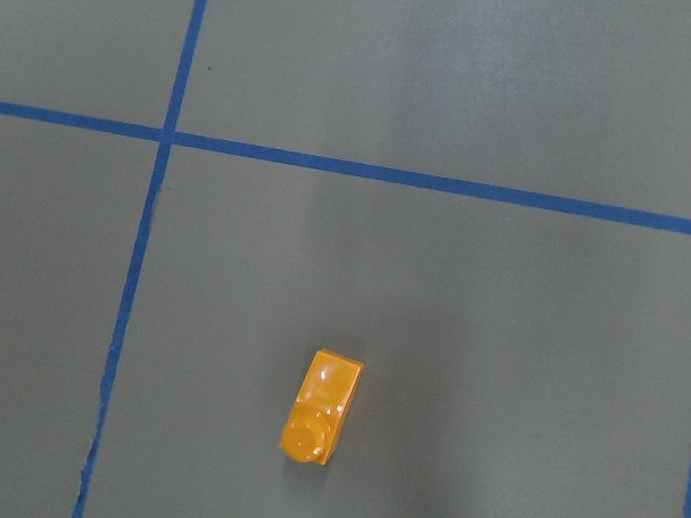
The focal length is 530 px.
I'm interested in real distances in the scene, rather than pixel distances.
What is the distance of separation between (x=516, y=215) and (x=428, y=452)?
16.9 cm

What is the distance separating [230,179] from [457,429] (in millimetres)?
238

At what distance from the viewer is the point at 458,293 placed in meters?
0.356

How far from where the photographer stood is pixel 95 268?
401 millimetres

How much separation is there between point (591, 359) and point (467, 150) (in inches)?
6.33

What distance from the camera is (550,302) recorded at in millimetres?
346

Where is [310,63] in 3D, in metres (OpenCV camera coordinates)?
(-0.026, -0.144, 0.388)

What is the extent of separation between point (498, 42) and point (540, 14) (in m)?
0.035

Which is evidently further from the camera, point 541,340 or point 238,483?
point 238,483

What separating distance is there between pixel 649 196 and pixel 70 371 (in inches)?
16.85

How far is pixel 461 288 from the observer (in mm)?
356

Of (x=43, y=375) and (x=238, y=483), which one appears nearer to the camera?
(x=238, y=483)

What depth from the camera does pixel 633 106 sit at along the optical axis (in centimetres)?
34.9

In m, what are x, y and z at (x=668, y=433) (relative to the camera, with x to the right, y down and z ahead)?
(0.204, 0.110, 0.328)

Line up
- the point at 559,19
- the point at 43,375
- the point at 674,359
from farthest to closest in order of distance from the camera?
the point at 43,375
the point at 559,19
the point at 674,359

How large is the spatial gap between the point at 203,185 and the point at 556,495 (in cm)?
32.3

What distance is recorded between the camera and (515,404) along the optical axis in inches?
13.54

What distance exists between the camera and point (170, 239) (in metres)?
0.393

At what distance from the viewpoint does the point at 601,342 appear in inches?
13.34

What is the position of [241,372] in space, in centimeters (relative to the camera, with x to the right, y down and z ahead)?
(-7.4, 8.1, 37.5)

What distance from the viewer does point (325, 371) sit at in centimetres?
34.0

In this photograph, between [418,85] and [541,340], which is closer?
[541,340]

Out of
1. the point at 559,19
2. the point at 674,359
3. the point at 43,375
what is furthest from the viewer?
the point at 43,375
